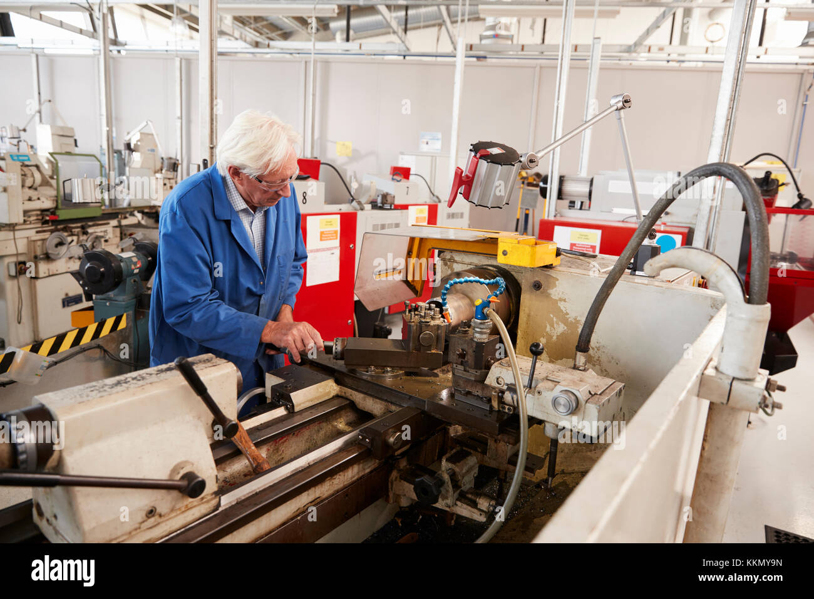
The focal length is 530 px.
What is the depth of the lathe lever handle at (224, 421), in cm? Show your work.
Opposite edges: (175, 363), (264, 471)
Physical span ≈ 21.8 cm
Span in pixels = √((264 - 175)² + (471 - 363)²) = 140 px
Depth = focal length × physical span / span in pixels = 530 × 21.8 / 140 = 82.5 cm
